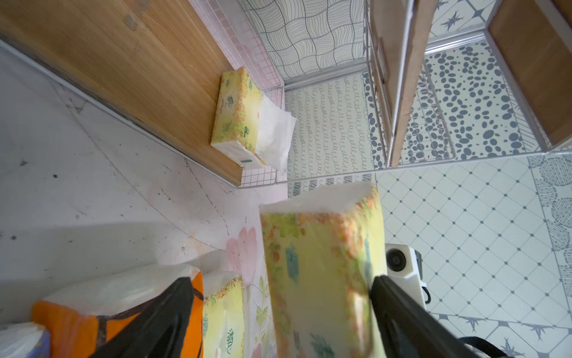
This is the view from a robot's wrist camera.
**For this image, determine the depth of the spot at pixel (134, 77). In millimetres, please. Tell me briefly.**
Depth: 193 millimetres.

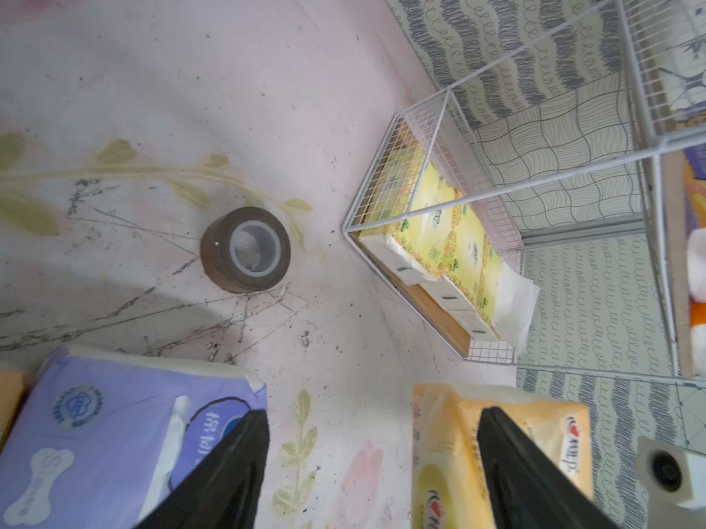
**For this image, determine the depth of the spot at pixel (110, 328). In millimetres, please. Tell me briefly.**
Depth: 180 millimetres.

